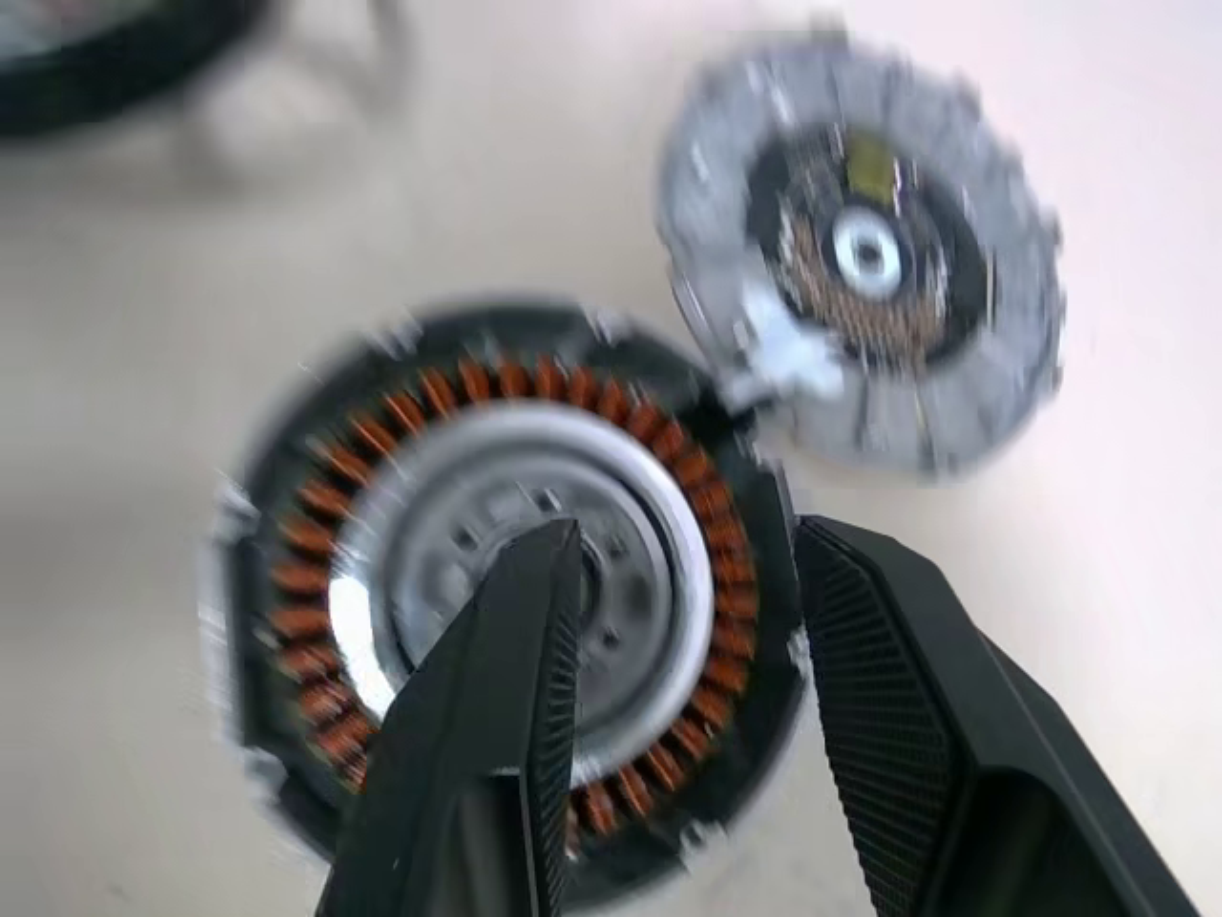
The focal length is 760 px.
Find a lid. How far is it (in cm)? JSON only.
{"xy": [860, 239], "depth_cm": 14.9}
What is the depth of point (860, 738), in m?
0.076
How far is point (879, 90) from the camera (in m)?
0.153
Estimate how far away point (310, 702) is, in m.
0.104
